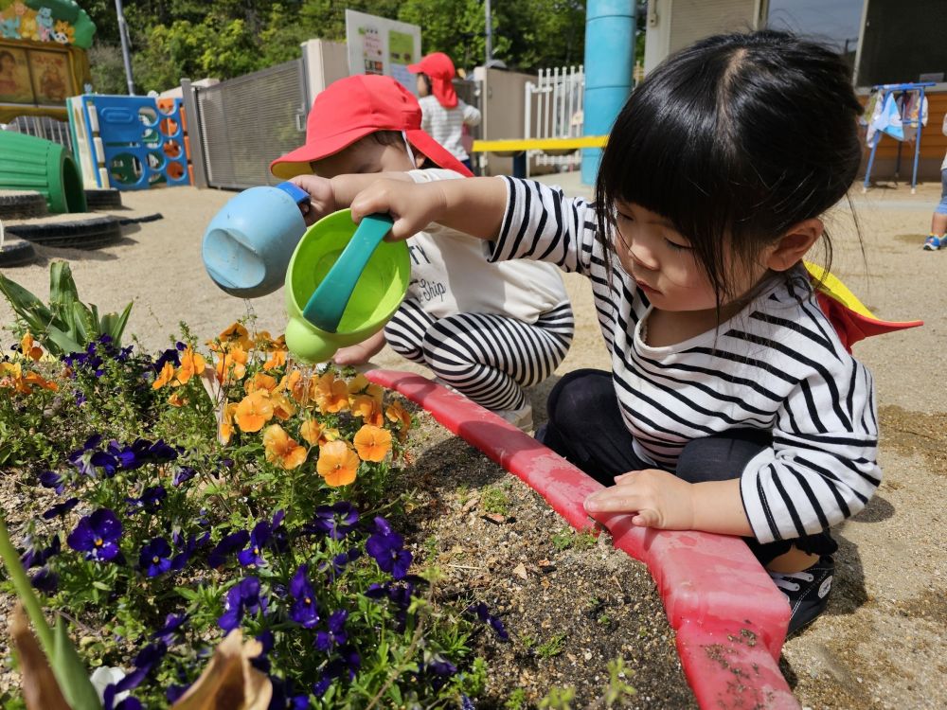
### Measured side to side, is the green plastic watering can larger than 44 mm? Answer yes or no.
yes

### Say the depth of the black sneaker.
807 mm

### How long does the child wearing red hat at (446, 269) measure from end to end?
537 mm

